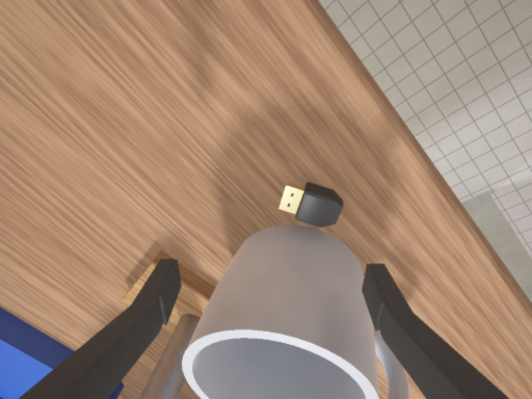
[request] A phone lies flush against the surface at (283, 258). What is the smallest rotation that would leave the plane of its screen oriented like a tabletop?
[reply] 86°
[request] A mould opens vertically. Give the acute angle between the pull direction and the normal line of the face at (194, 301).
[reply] 0°
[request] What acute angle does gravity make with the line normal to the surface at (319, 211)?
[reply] 0°
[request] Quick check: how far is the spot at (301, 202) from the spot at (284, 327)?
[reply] 57 mm
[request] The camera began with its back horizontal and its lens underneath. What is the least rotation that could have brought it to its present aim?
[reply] 36°
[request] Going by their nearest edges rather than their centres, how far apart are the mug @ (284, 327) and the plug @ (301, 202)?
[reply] 7 mm
